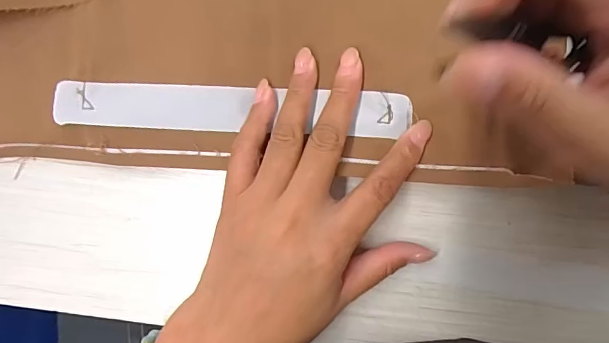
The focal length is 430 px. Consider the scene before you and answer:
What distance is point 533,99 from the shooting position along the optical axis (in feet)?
0.456

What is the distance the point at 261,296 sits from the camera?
0.213 m

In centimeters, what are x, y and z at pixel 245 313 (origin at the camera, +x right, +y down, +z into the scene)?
(-2.9, 7.1, 21.5)

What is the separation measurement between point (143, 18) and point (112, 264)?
15.0cm

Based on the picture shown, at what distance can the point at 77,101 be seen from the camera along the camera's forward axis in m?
0.250

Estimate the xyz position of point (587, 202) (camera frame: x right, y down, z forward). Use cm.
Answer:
(16.4, 1.8, 24.7)

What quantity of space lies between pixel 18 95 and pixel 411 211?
240 mm

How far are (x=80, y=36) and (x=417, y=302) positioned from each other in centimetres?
24.9

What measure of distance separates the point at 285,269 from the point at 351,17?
0.458 ft

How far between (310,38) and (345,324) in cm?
16.8

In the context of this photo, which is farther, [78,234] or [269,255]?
[78,234]

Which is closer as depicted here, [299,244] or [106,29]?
[299,244]

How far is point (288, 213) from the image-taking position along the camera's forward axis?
0.212 metres

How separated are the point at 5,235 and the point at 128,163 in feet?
0.318

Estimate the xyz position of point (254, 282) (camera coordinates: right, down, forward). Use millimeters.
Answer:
(-25, 55, 214)

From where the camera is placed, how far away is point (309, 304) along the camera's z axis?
21.4 centimetres

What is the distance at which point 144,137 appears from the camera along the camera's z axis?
0.252 metres

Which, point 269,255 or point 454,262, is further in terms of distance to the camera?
point 454,262

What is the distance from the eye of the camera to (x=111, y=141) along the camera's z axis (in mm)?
253

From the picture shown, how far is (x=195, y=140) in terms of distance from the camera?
0.251 meters

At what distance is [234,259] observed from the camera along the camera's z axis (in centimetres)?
22.0
